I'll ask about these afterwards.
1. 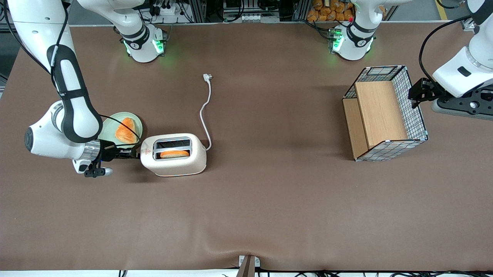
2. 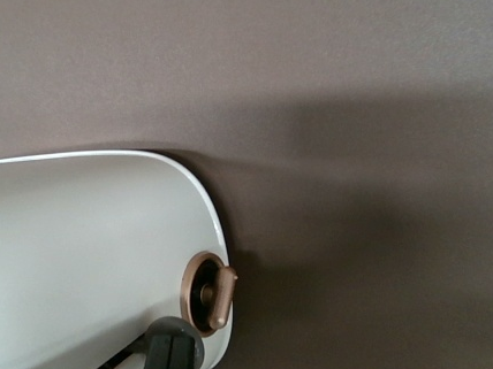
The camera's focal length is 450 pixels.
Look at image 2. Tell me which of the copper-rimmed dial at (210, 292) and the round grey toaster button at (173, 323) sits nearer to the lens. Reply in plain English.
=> The round grey toaster button sits closer.
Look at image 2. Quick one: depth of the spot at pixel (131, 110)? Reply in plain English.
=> Close to 254 mm.
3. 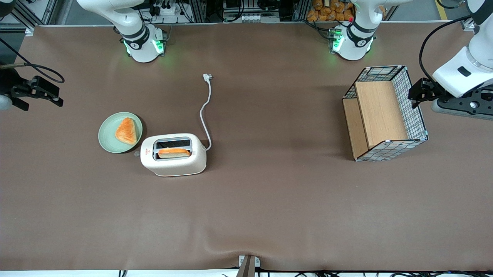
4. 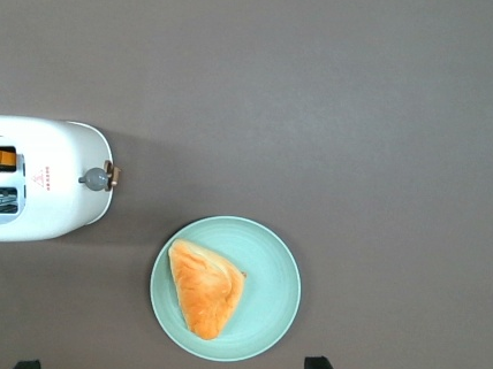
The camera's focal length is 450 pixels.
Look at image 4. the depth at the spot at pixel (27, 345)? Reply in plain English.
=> About 593 mm.
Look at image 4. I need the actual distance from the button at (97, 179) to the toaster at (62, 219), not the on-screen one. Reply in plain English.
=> Close to 53 mm.
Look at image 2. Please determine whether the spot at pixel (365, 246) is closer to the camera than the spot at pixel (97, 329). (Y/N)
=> N.
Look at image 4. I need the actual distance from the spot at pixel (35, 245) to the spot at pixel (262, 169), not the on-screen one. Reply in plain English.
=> That's roughly 327 mm.
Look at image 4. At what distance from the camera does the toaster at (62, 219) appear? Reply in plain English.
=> The toaster at (62, 219) sits about 434 mm away.
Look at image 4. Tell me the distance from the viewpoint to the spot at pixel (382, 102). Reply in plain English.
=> About 606 mm.
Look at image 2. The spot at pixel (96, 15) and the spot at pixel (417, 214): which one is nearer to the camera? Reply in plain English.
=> the spot at pixel (417, 214)
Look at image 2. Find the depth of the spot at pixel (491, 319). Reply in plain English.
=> Around 200 mm.
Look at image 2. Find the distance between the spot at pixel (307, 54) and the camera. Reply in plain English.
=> Estimated at 209 mm.
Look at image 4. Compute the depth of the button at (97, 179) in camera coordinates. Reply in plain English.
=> 448 mm from the camera.
